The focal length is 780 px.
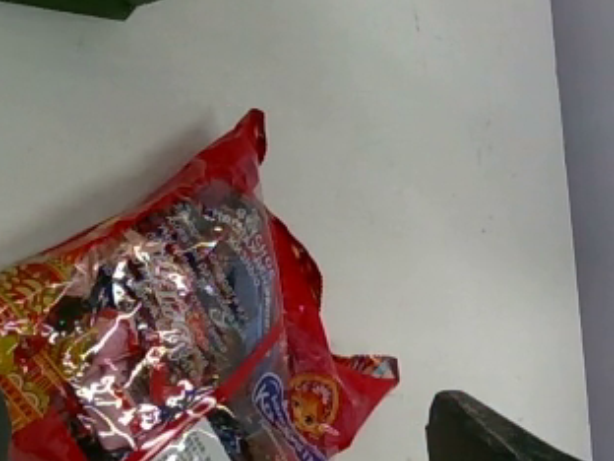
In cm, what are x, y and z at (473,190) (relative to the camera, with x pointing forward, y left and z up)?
(70.9, -14.6, 3.4)

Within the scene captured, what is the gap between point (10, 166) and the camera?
367 millimetres

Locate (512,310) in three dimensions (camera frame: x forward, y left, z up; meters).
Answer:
(0.729, -0.189, -0.075)

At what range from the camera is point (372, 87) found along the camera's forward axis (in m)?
0.613

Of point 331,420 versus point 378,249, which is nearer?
point 331,420

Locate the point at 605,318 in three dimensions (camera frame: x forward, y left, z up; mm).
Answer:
(872, -327, -98)

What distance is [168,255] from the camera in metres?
0.364

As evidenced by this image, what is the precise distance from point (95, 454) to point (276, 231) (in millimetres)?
179

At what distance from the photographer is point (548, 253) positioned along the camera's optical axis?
80.4cm

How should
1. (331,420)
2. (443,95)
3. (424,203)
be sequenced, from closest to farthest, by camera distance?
(331,420) < (424,203) < (443,95)

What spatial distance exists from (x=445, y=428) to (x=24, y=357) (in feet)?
0.729

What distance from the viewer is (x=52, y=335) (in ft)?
1.035

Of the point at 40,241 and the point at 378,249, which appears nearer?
the point at 40,241

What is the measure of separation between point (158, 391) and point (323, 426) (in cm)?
13.0

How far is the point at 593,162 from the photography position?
2.971 feet

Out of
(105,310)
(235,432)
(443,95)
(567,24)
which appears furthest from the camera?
(567,24)

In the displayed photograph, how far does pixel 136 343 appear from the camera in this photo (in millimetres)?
339

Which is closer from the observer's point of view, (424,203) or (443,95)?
(424,203)

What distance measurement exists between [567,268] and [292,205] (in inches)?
16.93

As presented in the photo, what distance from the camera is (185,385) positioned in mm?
350

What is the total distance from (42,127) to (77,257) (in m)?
0.086

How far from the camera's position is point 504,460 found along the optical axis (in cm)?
10.7

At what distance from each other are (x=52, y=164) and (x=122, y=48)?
8.8 centimetres
